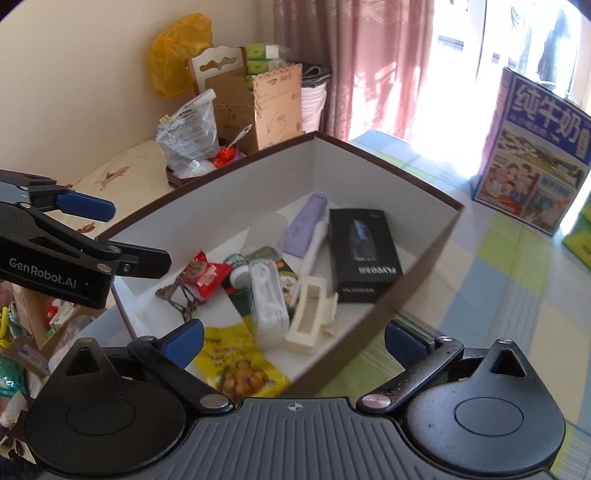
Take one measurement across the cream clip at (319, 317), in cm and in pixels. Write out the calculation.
Physical size ≈ 4.2 cm
Edge pixels: (296, 311), (334, 321)
Size in pixels = √((334 − 296)² + (321 − 311)²) = 39 px
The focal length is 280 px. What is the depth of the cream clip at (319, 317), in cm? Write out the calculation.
Distance = focal length × physical size ÷ size in pixels = 280 × 4.2 ÷ 39 = 30.2 cm
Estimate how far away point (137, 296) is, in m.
0.327
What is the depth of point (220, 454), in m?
0.040
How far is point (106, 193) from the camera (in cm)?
102.6
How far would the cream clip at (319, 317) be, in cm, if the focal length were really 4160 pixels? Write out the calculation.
Distance = focal length × physical size ÷ size in pixels = 4160 × 4.2 ÷ 39 = 448.0 cm
